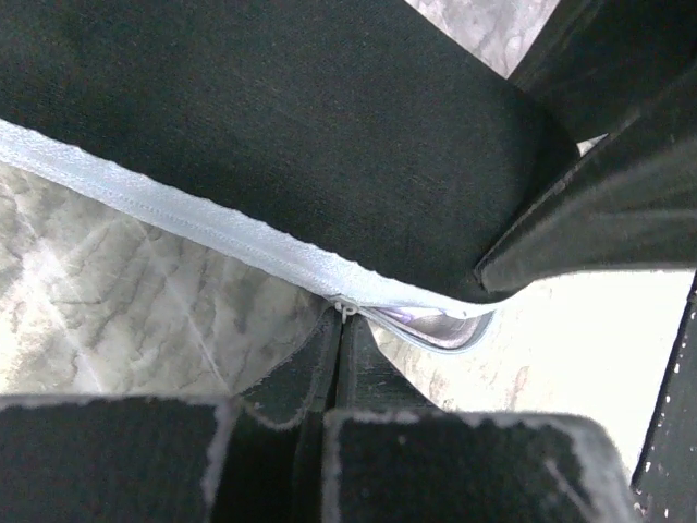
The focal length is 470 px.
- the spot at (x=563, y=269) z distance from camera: 12.3cm
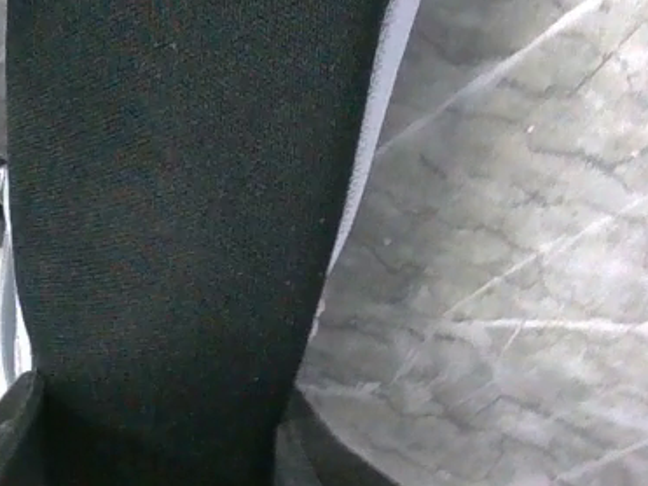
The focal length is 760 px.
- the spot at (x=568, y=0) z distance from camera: 14.8cm
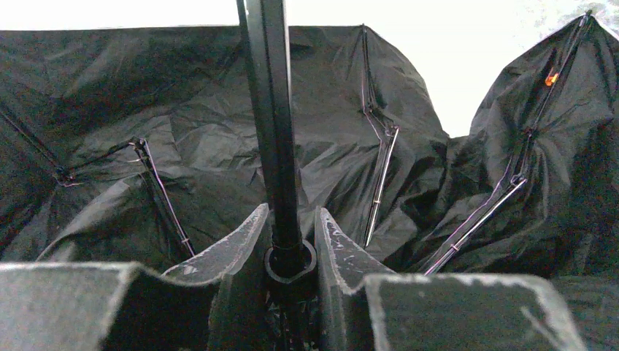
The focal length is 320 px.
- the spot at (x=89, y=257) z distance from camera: 29.9cm
